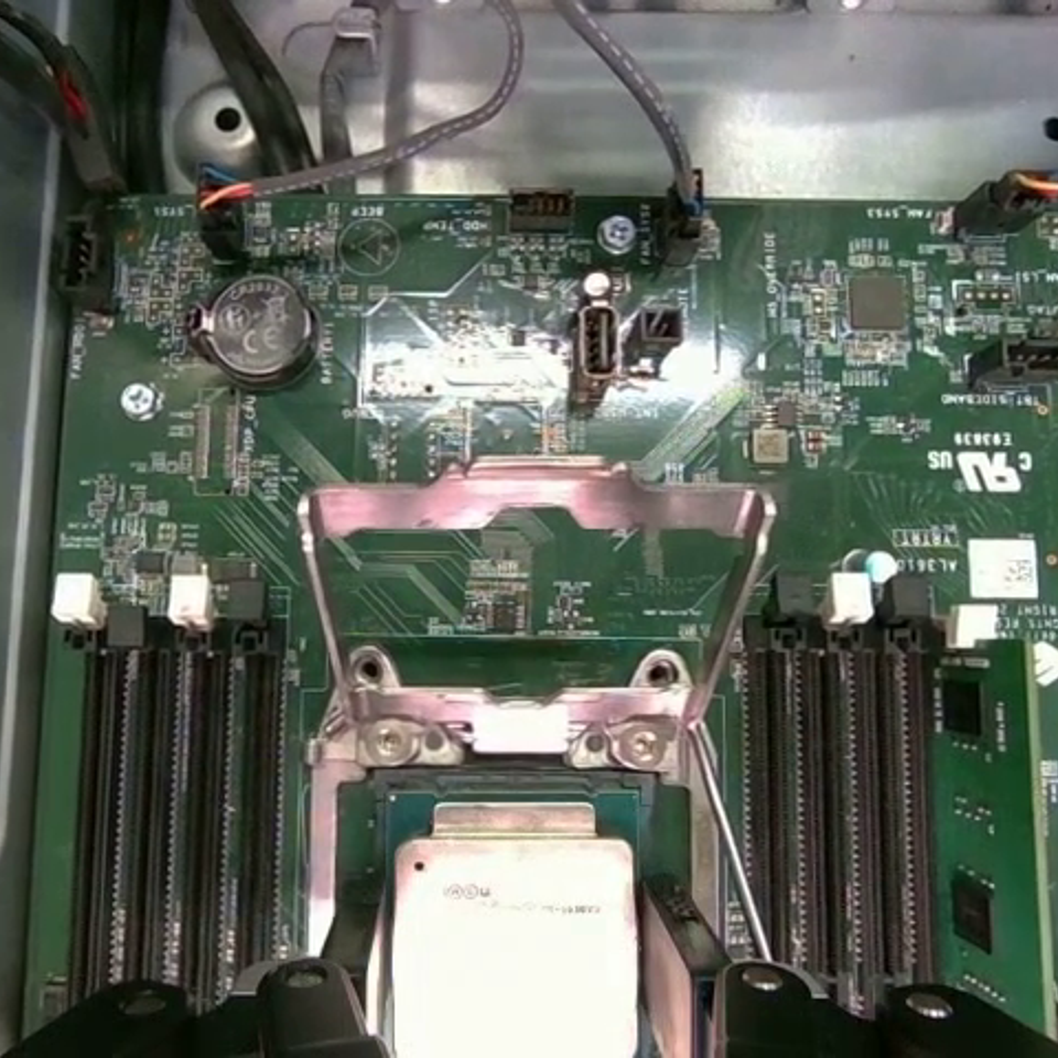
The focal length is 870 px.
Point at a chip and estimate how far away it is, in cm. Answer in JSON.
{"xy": [873, 296], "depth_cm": 17.4}
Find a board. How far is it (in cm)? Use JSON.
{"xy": [444, 307], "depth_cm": 17.5}
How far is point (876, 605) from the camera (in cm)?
15.5
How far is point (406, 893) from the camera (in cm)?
14.6
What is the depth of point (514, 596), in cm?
16.8
